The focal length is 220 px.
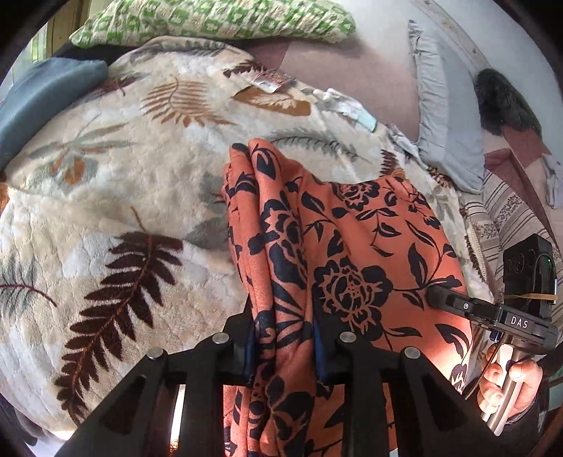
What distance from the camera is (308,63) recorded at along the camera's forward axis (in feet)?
1.294

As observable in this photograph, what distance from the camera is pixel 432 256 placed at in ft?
0.584

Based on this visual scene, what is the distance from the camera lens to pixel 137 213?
163 mm

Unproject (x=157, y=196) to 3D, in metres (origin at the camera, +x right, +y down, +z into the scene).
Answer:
(-0.118, -0.043, 0.180)

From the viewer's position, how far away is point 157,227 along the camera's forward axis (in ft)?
0.551

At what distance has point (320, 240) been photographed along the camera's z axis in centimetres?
15.6

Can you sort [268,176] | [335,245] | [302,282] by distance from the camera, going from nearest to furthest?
[302,282] → [268,176] → [335,245]

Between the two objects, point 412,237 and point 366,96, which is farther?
point 366,96

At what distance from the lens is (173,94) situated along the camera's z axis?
25.0 centimetres

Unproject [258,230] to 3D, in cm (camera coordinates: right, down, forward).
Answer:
(-1.3, -0.6, 12.1)

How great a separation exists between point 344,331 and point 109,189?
8.82 inches

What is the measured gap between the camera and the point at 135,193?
0.171m

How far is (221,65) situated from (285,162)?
365 millimetres

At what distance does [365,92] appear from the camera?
0.438 metres

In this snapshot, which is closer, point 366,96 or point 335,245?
point 335,245

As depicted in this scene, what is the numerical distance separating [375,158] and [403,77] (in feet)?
1.159

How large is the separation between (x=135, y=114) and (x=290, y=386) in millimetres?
338

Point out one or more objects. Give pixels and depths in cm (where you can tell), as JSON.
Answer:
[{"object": "blue cushion", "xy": [42, 94]}, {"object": "green patterned pillow", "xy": [218, 21]}, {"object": "grey frilled pillow", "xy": [447, 116]}, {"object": "cream leaf-patterned blanket", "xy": [116, 196], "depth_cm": 15.7}]
